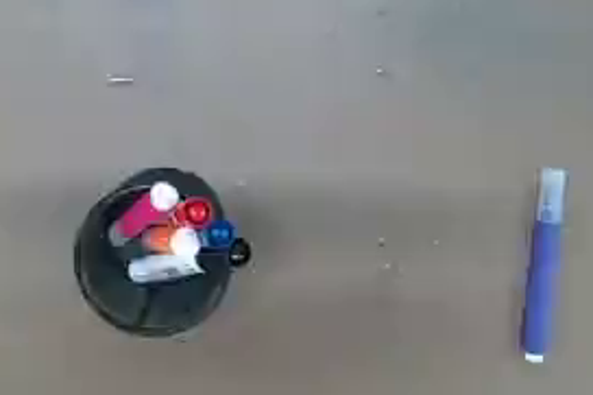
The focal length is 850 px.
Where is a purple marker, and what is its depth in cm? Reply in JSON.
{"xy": [543, 260], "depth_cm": 57.1}
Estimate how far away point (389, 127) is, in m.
0.562
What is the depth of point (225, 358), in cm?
58.6
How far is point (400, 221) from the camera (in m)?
0.571
